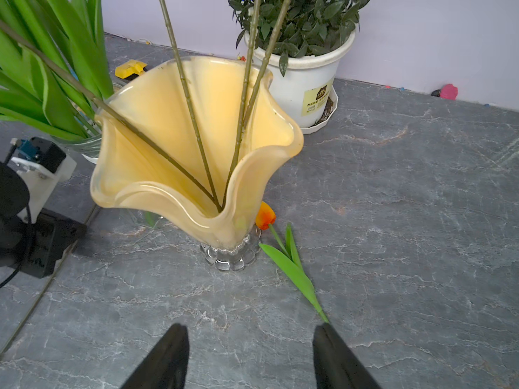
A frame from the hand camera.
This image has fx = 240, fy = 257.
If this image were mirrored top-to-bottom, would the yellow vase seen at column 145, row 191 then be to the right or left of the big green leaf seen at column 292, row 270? left
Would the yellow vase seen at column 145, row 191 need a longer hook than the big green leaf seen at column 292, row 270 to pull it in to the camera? no
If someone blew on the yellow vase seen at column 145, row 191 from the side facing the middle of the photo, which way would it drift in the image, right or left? left
